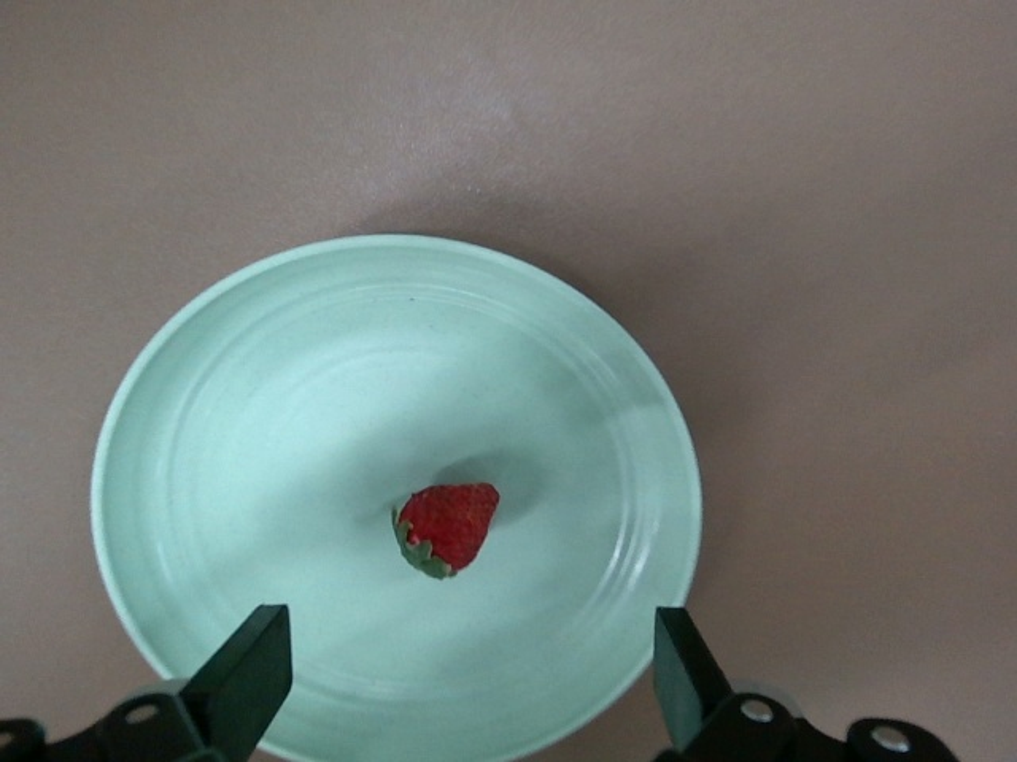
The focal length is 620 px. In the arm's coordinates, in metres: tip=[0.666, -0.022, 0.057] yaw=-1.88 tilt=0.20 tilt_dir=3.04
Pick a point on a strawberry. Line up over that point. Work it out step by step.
Strawberry: pixel (442, 523)
Spot straight below the gripper: (476, 541)
Gap right in the picture ≈ -0.011 m
Gap up in the picture ≈ 0.007 m
Picture right, in the arm's axes = (cos(yaw), sin(yaw)) = (cos(-1.88), sin(-1.88)) = (-0.304, -0.953)
Picture up, in the arm's axes = (-sin(yaw), cos(yaw)) = (0.953, -0.304)
Move = gap right × picture right + gap up × picture up = -0.011 × (-0.304, -0.953) + 0.007 × (0.953, -0.304) = (0.010, 0.008) m
Goal = tip + move = (0.666, -0.022) + (0.010, 0.008) = (0.676, -0.014) m
Length of the move = √(0.010² + 0.008²) = 0.013 m
Lined up to begin with (within 0.02 m)? 0.013 < 0.02, so yes
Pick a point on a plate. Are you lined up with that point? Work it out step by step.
Plate: pixel (351, 373)
Spot straight below the gripper: (476, 541)
Gap right in the picture ≈ -0.040 m
Gap up in the picture ≈ 0.052 m
Picture right, in the arm's axes = (cos(yaw), sin(yaw)) = (cos(-1.88), sin(-1.88)) = (-0.304, -0.953)
Picture up, in the arm's axes = (-sin(yaw), cos(yaw)) = (0.953, -0.304)
Move = gap right × picture right + gap up × picture up = -0.040 × (-0.304, -0.953) + 0.052 × (0.953, -0.304) = (0.062, 0.022) m
Goal = tip + move = (0.666, -0.022) + (0.062, 0.022) = (0.728, 0.000) m
Length of the move = √(0.062² + 0.022²) = 0.066 m
Lined up (within 0.02 m)? 0.066 ≥ 0.02, so no
